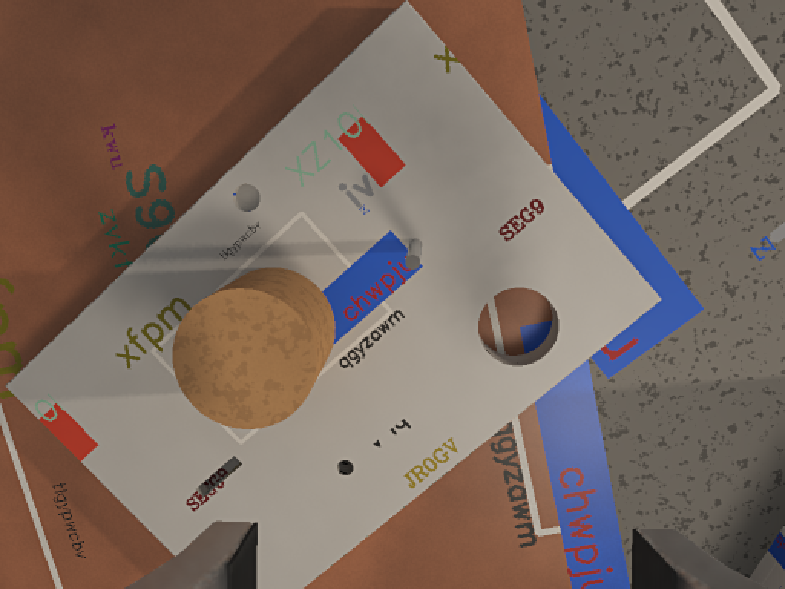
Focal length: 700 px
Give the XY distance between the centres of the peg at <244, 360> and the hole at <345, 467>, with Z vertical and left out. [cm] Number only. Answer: 5.9
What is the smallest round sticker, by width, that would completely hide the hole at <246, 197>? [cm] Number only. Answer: 1.0
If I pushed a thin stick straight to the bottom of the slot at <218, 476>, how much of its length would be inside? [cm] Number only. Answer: 0.7
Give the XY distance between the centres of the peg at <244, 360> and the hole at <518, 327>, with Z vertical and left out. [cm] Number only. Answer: 8.7
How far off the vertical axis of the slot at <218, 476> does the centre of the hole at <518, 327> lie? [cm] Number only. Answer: 12.6
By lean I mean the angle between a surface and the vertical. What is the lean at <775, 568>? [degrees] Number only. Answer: 0
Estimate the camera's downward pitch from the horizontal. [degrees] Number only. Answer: 79
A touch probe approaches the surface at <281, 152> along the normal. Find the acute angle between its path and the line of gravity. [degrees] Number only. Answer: 0
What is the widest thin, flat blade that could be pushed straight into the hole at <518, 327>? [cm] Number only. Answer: 2.9
